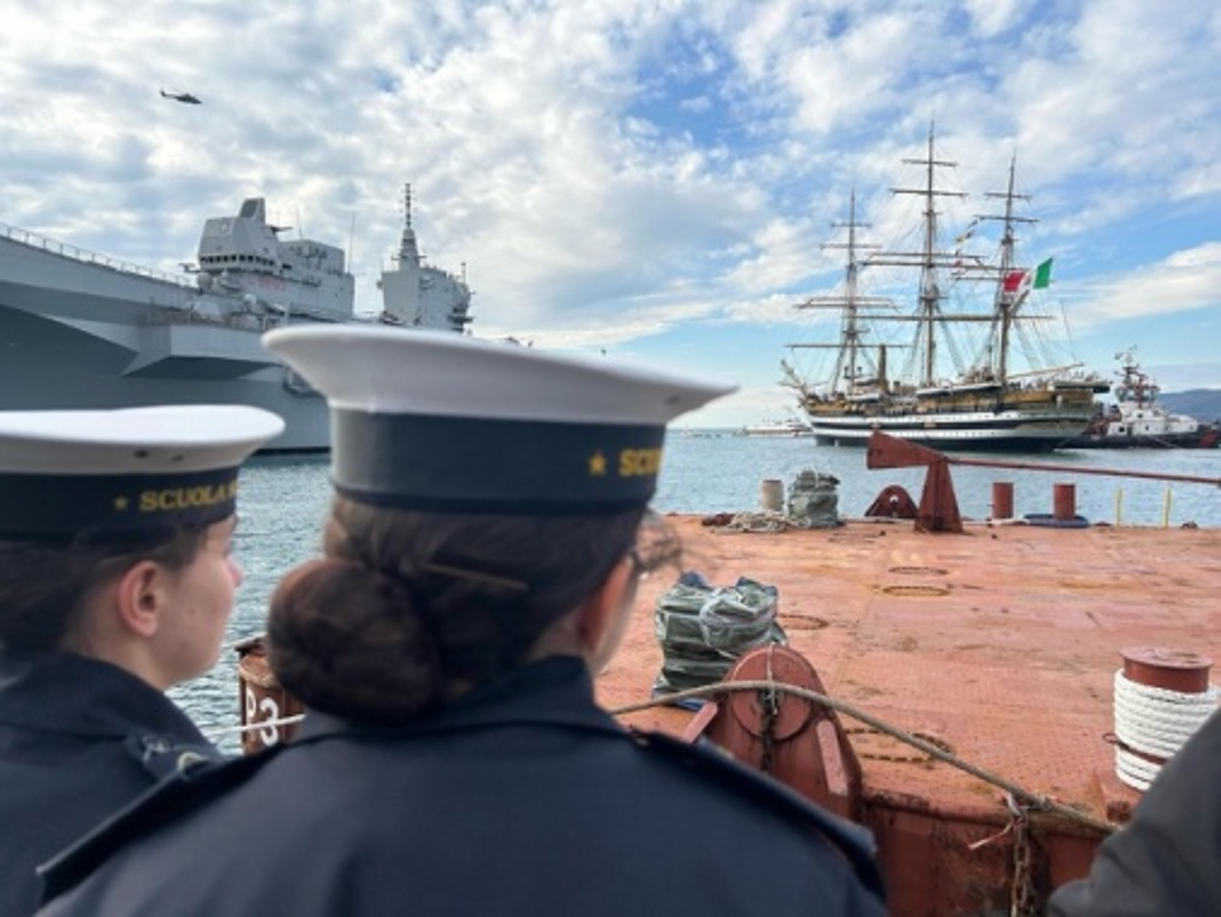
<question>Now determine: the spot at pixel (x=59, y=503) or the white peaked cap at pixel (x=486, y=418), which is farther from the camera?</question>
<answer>The spot at pixel (x=59, y=503).</answer>
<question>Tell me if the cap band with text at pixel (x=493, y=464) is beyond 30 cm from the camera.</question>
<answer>Yes.</answer>
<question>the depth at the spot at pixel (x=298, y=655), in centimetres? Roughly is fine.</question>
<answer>About 67 cm.</answer>
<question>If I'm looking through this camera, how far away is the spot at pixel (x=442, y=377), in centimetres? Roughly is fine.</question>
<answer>About 69 cm.</answer>
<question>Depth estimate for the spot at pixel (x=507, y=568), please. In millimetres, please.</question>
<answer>About 668 mm.</answer>
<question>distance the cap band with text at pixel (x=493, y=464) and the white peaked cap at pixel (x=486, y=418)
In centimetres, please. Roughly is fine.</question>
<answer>About 3 cm.</answer>
